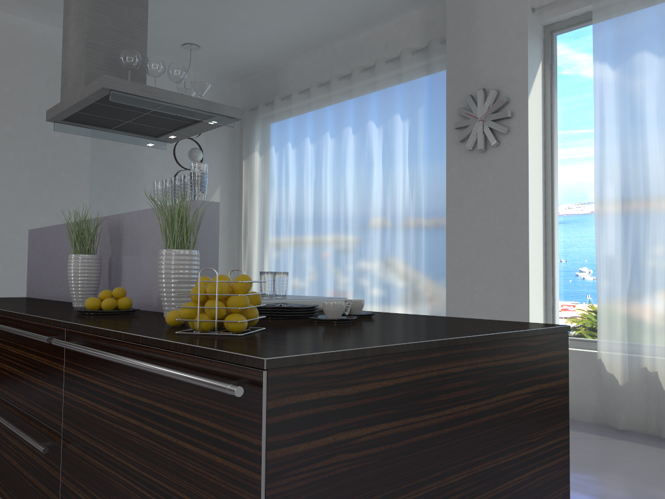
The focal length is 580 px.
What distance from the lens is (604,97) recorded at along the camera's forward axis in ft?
13.2

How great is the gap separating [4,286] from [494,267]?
4010mm

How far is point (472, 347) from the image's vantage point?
1.56 metres

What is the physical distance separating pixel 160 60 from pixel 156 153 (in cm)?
337

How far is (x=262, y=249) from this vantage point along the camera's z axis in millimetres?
6851

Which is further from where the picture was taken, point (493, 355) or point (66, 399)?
point (66, 399)

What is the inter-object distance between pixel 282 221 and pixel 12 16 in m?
3.21

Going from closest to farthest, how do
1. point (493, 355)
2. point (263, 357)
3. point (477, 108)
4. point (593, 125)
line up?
point (263, 357)
point (493, 355)
point (593, 125)
point (477, 108)

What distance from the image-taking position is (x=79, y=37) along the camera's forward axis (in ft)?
11.3

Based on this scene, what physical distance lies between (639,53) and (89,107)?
3.61 m

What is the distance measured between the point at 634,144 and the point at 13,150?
15.9 feet

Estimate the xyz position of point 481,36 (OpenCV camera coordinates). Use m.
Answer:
(1.21, -1.73, 4.67)

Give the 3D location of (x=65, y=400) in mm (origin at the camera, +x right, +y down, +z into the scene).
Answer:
(-861, 486, 1855)

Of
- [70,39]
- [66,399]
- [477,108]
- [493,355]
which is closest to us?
[493,355]

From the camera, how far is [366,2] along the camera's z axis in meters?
5.24

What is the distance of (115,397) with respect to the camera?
1570 mm

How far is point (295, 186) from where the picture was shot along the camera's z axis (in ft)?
21.0

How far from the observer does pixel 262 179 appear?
22.6 feet

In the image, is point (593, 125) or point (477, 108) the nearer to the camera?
point (593, 125)

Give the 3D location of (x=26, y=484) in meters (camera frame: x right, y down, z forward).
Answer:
(-1.13, 0.86, 2.12)

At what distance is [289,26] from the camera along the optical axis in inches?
226

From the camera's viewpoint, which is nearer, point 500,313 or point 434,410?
point 434,410

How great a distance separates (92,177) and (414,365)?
18.4 ft
